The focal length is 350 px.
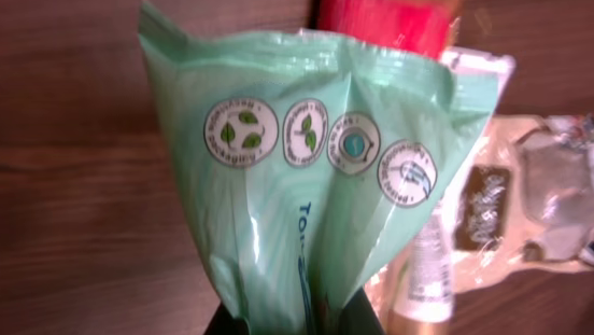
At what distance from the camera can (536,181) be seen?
0.283m

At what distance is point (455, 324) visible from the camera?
31.9cm

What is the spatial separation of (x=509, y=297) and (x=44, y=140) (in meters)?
0.405

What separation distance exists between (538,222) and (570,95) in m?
0.130

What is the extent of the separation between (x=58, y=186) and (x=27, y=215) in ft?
0.068

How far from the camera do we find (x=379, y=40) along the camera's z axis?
19.8 centimetres

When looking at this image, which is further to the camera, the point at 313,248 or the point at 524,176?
the point at 524,176

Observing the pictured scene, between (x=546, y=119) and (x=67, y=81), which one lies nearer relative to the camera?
(x=67, y=81)

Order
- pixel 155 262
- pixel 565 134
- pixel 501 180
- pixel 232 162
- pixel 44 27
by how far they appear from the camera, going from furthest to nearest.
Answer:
pixel 565 134 → pixel 501 180 → pixel 155 262 → pixel 44 27 → pixel 232 162

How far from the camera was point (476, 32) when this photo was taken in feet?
0.899

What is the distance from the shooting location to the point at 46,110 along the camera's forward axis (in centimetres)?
17.0

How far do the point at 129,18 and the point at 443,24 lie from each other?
17.8 centimetres

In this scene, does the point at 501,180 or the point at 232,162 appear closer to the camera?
the point at 232,162

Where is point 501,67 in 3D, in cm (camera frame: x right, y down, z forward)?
(14.3, -7.0, 24.8)

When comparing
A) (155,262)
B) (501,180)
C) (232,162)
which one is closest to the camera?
(232,162)

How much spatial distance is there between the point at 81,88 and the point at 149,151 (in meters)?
0.045

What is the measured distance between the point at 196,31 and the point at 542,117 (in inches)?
11.98

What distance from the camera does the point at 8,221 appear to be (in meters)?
0.170

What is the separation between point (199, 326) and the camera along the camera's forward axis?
0.220 metres

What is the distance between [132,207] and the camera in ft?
0.633

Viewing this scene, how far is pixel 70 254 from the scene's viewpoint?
0.184 meters

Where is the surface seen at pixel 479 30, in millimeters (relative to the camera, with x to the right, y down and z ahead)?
(141, -106, 275)

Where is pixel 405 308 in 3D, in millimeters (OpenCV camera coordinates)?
(72, 94, 232)
